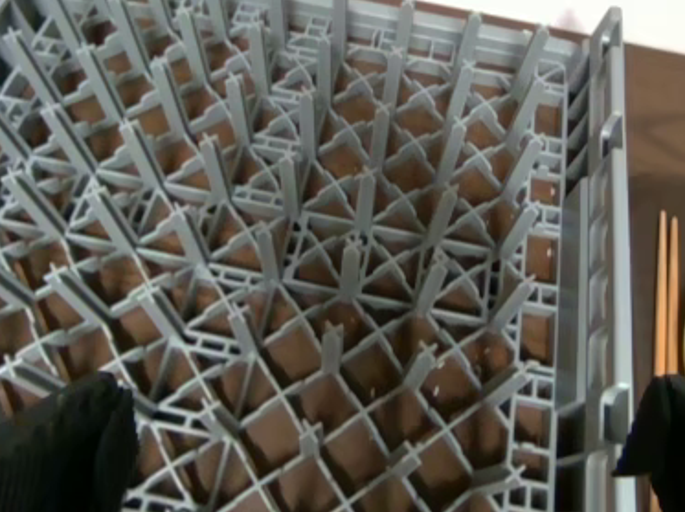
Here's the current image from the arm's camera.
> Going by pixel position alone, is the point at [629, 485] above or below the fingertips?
below
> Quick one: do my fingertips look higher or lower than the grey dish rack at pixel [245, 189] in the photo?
lower
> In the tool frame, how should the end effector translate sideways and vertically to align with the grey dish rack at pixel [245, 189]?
left by 0.101 m and down by 0.122 m
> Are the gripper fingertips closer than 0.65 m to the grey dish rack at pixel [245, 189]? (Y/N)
Y
